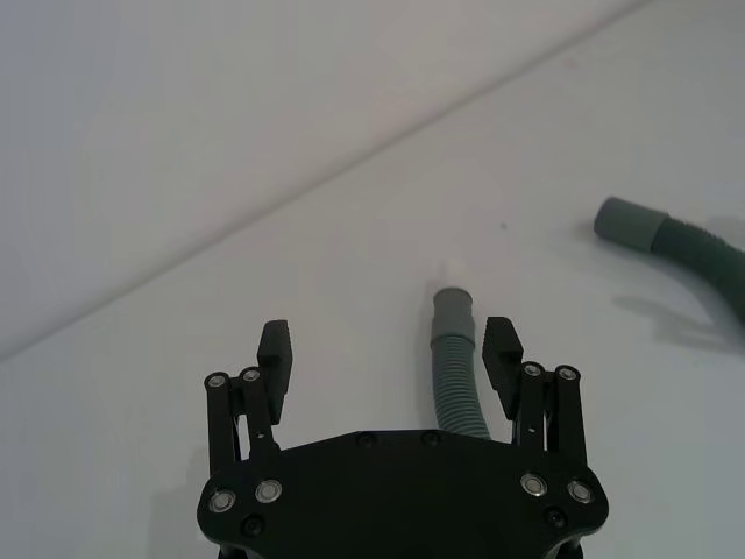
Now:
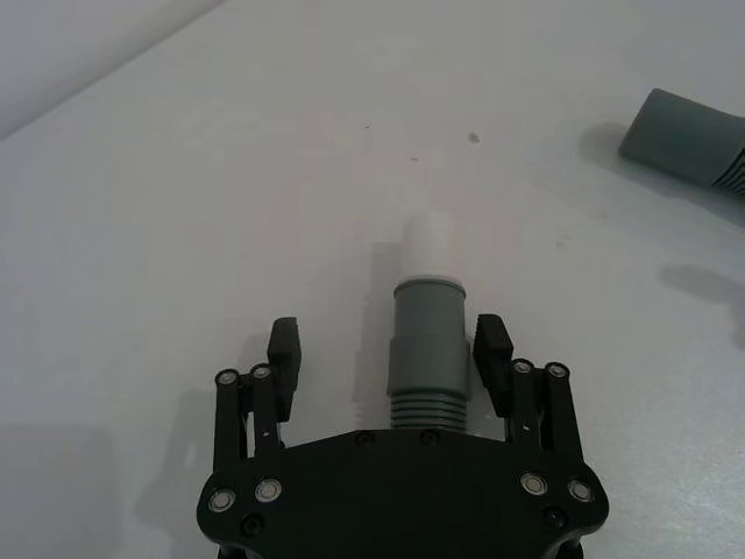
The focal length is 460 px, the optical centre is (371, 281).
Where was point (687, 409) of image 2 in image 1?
[598, 382]
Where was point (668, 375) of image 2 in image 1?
[591, 366]
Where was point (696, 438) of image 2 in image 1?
[602, 398]
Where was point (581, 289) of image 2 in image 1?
[550, 322]
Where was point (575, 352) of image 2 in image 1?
[539, 351]
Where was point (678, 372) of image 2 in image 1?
[597, 364]
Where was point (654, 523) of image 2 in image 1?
hidden
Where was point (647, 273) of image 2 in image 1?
[592, 317]
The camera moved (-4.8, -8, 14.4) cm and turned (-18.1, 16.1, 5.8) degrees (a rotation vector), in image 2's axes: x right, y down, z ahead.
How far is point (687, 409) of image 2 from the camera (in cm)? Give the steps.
Same point in image 1: (598, 382)
Lens distortion: small
Without the rotation = (598, 382) rotated by (18.1, -16.1, -5.8) degrees = (452, 217)
Shift in x = 452 − 687 = -235 px
Pixels from centre = 452 − 371 = 81 px
Depth = (focal length × move right − pixels from centre × move ahead) / shift = (460 × (-4.8) − 81 × 14.4) / (-235) = (-2208 − 1166.4) / (-235) = -3374.4 / (-235) = 14.4 cm
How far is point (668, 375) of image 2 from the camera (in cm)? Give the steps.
Same point in image 1: (591, 366)
Lens distortion: small
Without the rotation = (591, 366) rotated by (18.1, -16.1, -5.8) degrees = (446, 203)
Shift in x = 446 − 668 = -222 px
Pixels from centre = 446 − 371 = 75 px
Depth = (focal length × move right − pixels from centre × move ahead) / shift = (460 × (-4.8) − 75 × 14.4) / (-222) = (-2208 − 1080) / (-222) = -3288 / (-222) = 14.8 cm
